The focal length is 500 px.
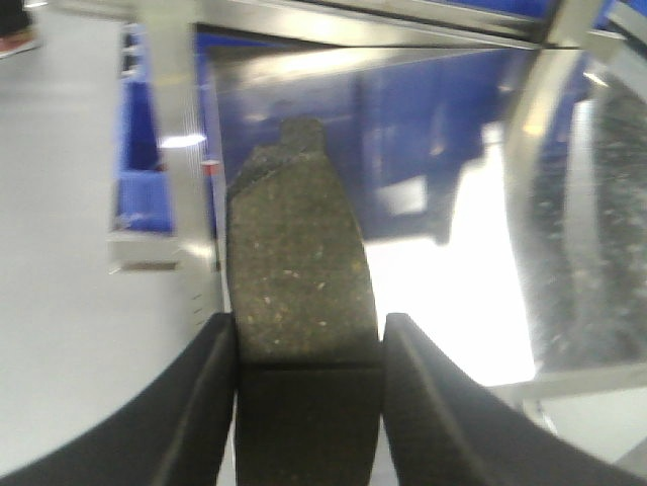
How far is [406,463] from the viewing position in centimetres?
9.7

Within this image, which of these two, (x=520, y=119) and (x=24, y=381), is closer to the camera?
(x=520, y=119)

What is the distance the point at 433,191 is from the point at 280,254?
1.435 ft

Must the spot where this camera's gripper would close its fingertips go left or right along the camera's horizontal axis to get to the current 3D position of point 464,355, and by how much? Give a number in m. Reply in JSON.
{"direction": "right", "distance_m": 0.118}

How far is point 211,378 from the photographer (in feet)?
0.283

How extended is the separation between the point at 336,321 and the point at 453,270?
0.361 meters

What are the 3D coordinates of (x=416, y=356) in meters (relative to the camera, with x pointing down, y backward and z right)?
(0.026, -0.095, 0.020)

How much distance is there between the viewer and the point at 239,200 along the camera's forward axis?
12.3 cm

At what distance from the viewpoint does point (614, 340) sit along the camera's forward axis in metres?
0.411

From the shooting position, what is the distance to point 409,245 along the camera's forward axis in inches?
18.45

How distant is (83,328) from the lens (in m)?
1.250

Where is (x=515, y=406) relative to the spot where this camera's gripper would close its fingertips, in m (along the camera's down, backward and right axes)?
(0.105, -0.241, 0.147)

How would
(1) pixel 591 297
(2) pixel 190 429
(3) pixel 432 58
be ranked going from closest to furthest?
(2) pixel 190 429 < (1) pixel 591 297 < (3) pixel 432 58

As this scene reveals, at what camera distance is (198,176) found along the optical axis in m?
0.695

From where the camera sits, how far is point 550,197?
544 millimetres

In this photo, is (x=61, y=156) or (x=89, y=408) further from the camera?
(x=61, y=156)

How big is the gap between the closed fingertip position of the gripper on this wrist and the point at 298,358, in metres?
0.011

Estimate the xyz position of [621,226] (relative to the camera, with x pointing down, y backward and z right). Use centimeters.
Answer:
(0.7, -52.2, 32.3)

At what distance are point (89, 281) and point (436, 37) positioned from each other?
1064 mm

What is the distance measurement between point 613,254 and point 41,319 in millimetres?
1264

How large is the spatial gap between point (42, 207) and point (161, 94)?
109.5cm

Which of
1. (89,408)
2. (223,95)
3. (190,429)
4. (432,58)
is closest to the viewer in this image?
(190,429)

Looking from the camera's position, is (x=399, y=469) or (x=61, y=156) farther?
(x=61, y=156)

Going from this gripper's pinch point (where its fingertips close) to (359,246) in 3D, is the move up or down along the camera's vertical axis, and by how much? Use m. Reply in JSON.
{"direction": "up", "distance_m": 0.024}

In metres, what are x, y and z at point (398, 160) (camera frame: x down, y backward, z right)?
(-0.068, -0.568, 0.100)

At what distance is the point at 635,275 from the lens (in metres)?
0.469

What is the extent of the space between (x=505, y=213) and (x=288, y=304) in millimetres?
454
